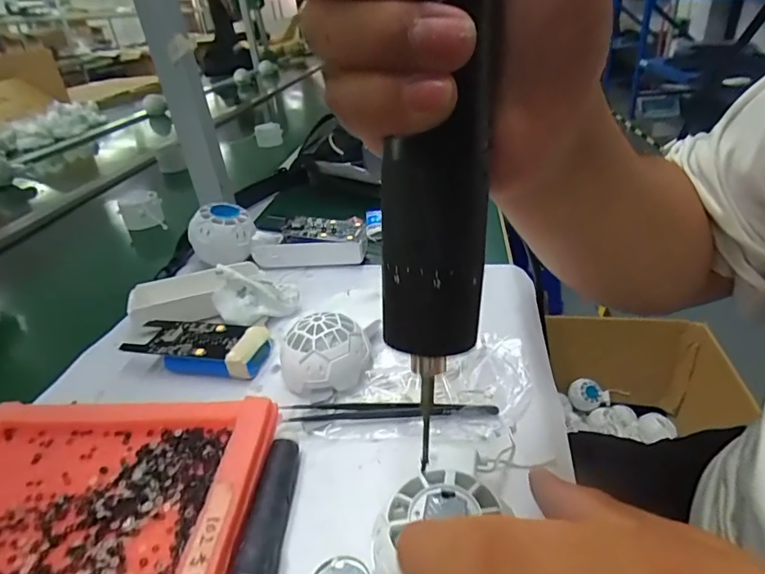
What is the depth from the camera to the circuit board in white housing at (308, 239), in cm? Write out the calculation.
Edges: (251, 242), (367, 242)
Real size across the line of sight ≈ 11.5 cm
Size in pixels = 367 - 251 = 116 px
Focal length ≈ 480 px
Depth = focal length · real size / size in pixels = 480 · 11.5 / 116 = 47.6 cm
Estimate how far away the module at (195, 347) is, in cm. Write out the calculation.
Edges: (122, 343), (268, 356)
Real size across the line of sight ≈ 10.9 cm
Size in pixels = √((268 - 122)² + (356 - 343)²) = 147 px
Depth = focal length · real size / size in pixels = 480 · 10.9 / 147 = 35.6 cm
